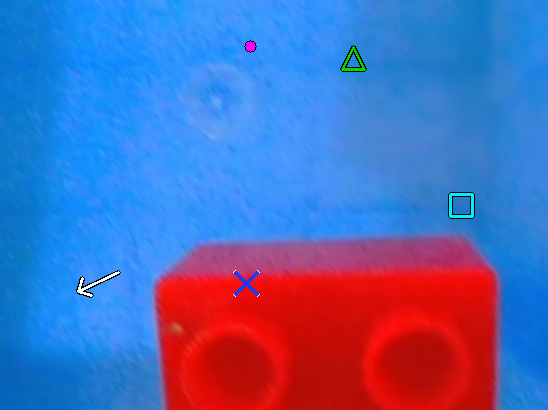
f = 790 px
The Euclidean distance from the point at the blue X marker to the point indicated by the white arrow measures 13 cm.
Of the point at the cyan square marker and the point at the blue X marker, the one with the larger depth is the point at the cyan square marker.
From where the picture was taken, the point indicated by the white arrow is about 19 cm away.
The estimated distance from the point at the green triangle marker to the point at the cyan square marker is 4 cm.
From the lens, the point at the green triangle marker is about 18 cm away.
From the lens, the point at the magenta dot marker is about 19 cm away.
